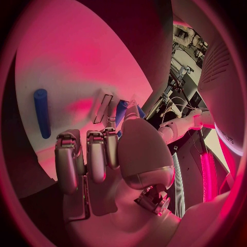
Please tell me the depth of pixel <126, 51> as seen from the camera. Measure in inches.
I'd estimate 3.4 in.
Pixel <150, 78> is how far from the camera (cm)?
Somewhere near 20.2 cm.
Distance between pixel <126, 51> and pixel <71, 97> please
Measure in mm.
My estimate is 96 mm.
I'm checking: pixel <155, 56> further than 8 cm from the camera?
Yes.
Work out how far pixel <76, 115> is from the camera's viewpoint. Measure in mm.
About 96 mm from the camera.
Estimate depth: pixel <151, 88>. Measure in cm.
The depth is 26.5 cm.
